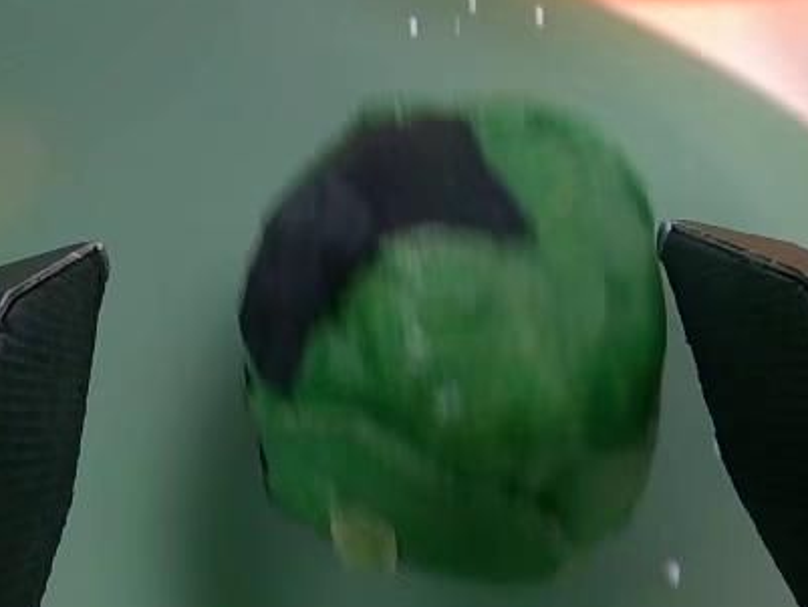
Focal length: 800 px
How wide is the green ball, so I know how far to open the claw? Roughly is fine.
49 mm
